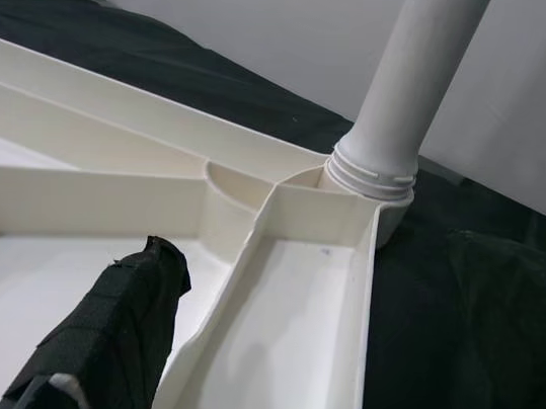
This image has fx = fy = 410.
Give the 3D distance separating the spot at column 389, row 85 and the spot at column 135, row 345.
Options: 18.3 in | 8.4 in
8.4 in
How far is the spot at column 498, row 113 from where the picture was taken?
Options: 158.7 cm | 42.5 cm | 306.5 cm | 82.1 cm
42.5 cm
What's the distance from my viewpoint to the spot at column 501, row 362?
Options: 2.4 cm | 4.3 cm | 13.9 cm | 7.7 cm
7.7 cm
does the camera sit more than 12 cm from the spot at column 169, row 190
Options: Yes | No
Yes
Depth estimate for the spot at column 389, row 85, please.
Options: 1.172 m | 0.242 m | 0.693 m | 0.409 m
0.242 m
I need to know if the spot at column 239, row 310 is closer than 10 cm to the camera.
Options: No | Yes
No
